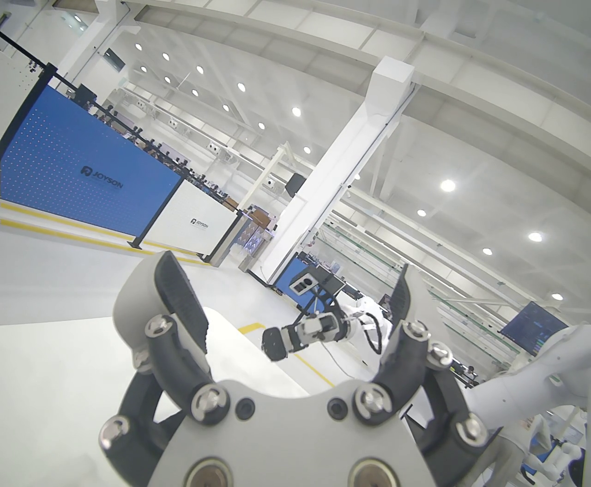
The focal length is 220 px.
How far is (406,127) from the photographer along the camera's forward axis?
14.255 feet

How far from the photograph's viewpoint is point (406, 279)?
105 mm

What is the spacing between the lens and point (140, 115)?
6.102 m

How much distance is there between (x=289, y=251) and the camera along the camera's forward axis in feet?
15.259

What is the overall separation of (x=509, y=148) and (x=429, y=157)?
130.9cm

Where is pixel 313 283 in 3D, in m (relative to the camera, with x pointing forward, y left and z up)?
(0.432, -0.042, -0.060)

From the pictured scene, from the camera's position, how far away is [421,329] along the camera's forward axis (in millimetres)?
81

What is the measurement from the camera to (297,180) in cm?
472.6

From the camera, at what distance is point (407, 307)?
0.310 ft

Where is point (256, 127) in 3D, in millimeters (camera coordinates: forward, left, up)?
(6307, 1038, 3676)

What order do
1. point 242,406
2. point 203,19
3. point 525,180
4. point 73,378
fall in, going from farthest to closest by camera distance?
point 203,19 > point 525,180 > point 73,378 > point 242,406

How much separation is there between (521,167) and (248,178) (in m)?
5.873

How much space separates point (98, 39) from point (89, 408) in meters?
8.244

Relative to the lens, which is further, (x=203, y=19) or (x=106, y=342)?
(x=203, y=19)

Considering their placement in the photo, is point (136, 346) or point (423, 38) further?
point (423, 38)

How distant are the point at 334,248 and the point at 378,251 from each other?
117.2cm

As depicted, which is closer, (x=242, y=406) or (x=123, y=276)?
(x=242, y=406)

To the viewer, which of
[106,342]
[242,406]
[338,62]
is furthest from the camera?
[338,62]

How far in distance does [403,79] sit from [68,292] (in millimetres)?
5124

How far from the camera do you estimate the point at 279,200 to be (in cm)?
584.7

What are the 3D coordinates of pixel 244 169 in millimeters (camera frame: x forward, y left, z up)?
(6278, 1367, 2409)

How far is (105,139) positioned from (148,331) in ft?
8.363

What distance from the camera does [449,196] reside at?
4725 mm
